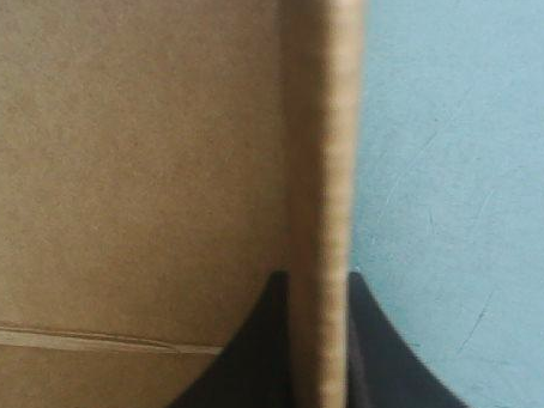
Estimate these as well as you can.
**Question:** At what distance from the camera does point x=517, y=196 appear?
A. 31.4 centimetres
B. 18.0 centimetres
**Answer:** A.

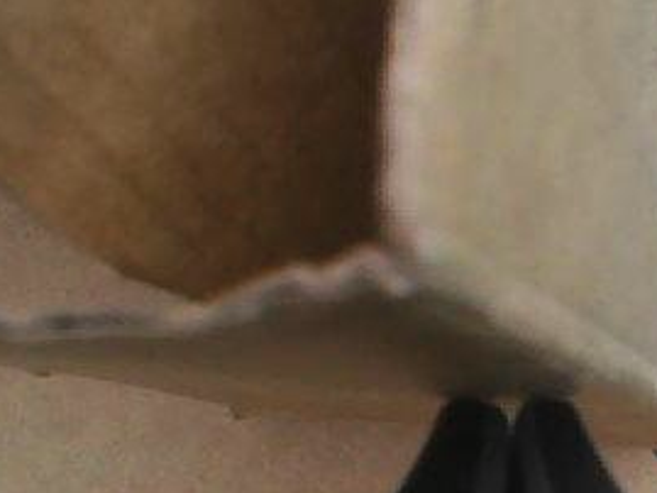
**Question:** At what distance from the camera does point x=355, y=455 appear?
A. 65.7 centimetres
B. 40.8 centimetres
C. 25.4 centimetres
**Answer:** C.

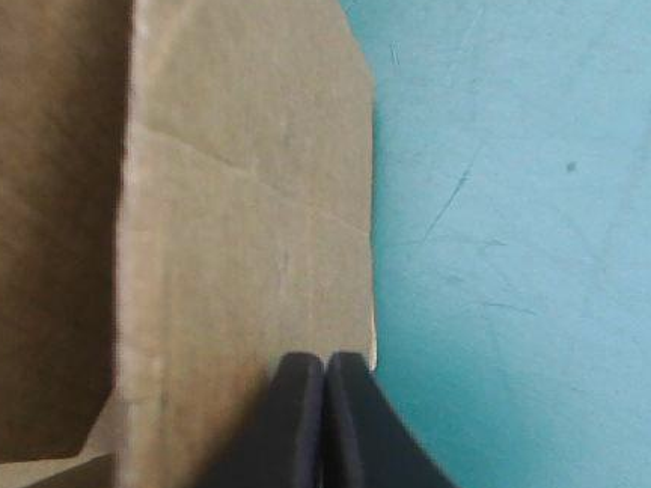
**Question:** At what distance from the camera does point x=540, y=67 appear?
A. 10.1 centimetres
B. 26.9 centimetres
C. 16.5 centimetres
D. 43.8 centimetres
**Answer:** B.

